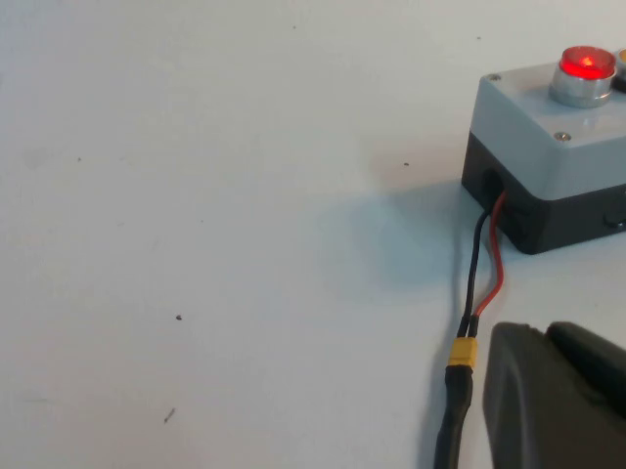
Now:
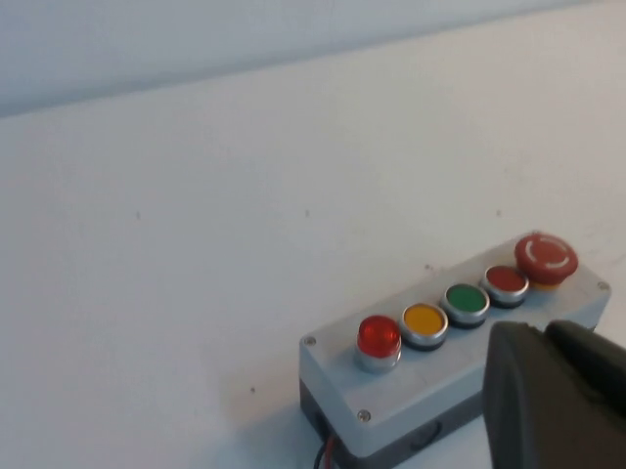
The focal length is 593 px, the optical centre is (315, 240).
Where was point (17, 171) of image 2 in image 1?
out of view
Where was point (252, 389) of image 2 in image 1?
[406, 164]
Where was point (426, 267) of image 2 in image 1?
hidden
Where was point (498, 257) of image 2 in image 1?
out of view
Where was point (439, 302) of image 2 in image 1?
out of view
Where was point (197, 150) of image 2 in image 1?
out of view
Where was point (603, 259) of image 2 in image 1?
out of view
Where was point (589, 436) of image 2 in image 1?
on the gripper
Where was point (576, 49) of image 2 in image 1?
out of view
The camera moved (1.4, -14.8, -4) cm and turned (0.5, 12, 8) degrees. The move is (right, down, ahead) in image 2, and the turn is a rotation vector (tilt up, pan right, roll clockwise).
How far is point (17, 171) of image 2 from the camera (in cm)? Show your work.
In image 1: out of view, so can't triangulate
Depth by eye: about 59.3 cm
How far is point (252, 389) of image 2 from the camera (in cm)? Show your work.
In image 1: (406, 164)
Lens distortion: small
Without the rotation = (406, 164) rotated by (-0.5, -12, -8) degrees = (270, 167)
Disparity in y = 167 - 389 = -222 px
Pixels from centre = 167 - 240 = -73 px
Depth = (focal length * move down - pixels from centre * move ahead) / disparity = (593 * (-14.8) - (-73) * (-4)) / (-222) = (-8776.4 - 292) / (-222) = -9068.4 / (-222) = 40.8 cm
